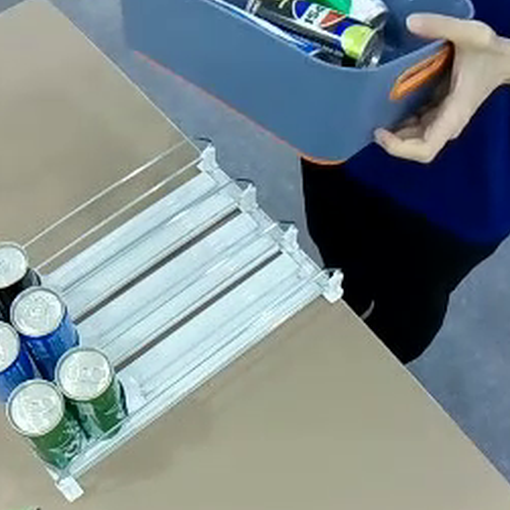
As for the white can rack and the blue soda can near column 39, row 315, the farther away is the white can rack.
